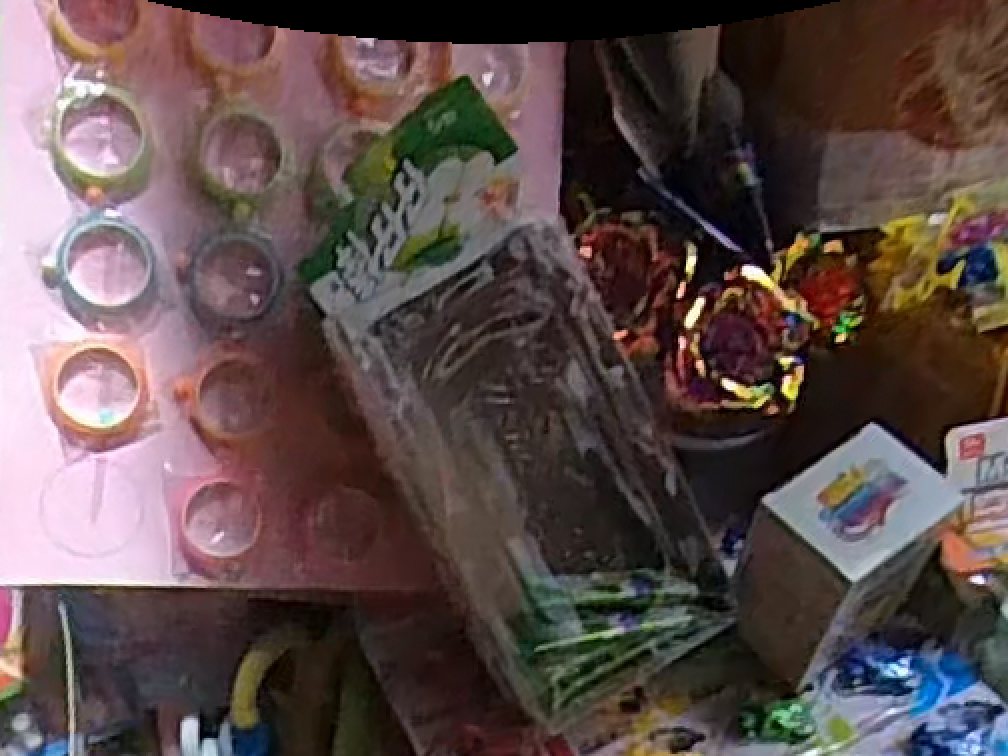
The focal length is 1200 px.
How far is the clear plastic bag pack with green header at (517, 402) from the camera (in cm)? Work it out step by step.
Endpoints: (377, 139), (644, 678)
True size ≈ 30.4 cm
Size in the image = √((644 - 377)² + (678 - 139)²) = 602 px
Distance = focal length × true size / size in the image = 1200 × 30.4 / 602 = 60.6 cm
